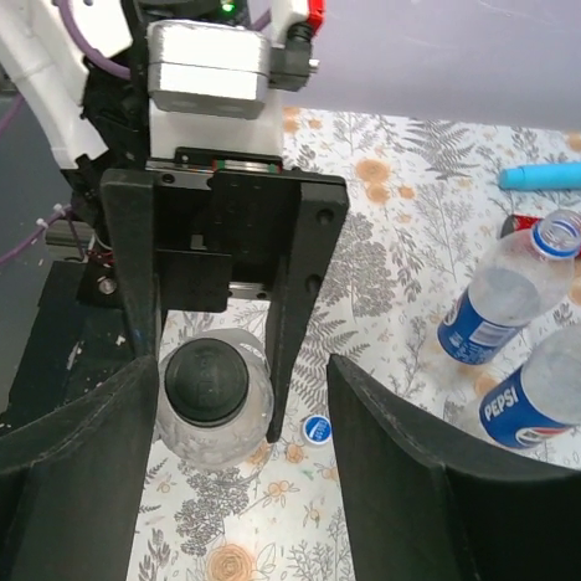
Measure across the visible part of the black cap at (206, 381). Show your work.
Actual span ≈ 2.9 cm
Opposite edges: (206, 338), (206, 425)
Span in the image = 425 − 338 = 87 px
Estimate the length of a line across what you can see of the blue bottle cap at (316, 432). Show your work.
Actual span ≈ 2.9 cm
Opposite edges: (316, 415), (316, 446)
Span in the image = 446 − 415 = 31 px
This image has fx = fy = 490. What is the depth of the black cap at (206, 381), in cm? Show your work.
Depth = focal length × actual span / span in the image = 490 × 2.9 / 87 = 16.3 cm
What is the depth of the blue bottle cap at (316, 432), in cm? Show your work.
Depth = focal length × actual span / span in the image = 490 × 2.9 / 31 = 45.8 cm
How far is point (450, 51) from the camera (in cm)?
67.2
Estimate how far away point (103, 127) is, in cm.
32.7
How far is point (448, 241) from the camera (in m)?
0.596
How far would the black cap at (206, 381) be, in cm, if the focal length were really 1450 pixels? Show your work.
Depth = focal length × actual span / span in the image = 1450 × 2.9 / 87 = 48.3 cm
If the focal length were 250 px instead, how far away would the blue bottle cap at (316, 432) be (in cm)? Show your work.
Depth = focal length × actual span / span in the image = 250 × 2.9 / 31 = 23.4 cm
